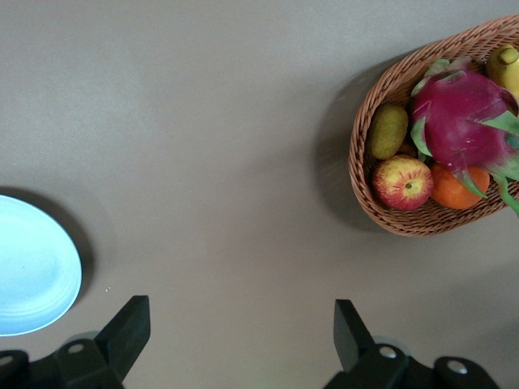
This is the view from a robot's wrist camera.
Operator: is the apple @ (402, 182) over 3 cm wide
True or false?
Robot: true
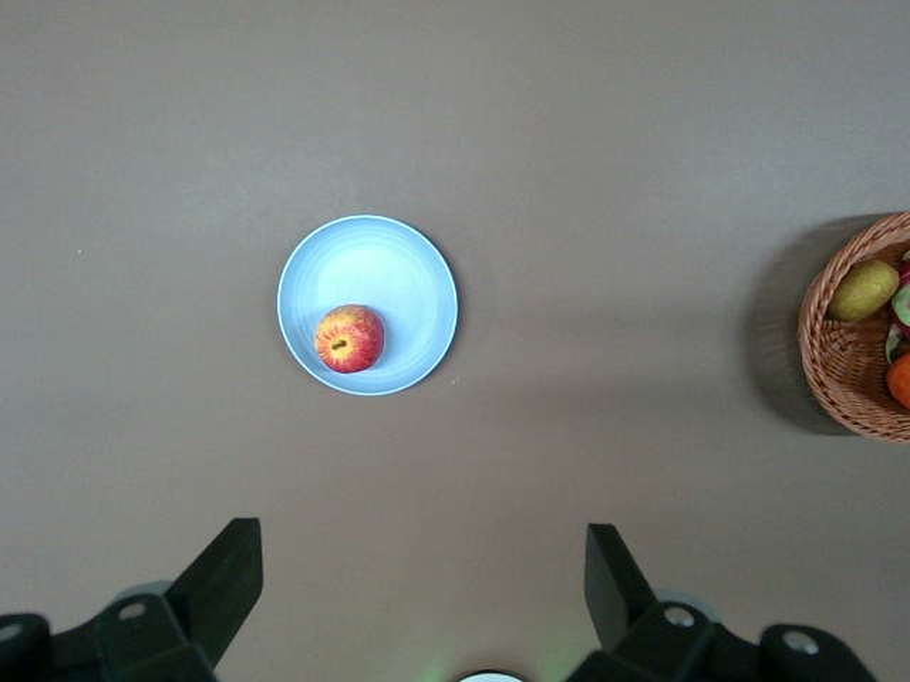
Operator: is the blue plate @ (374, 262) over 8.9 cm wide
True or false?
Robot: true
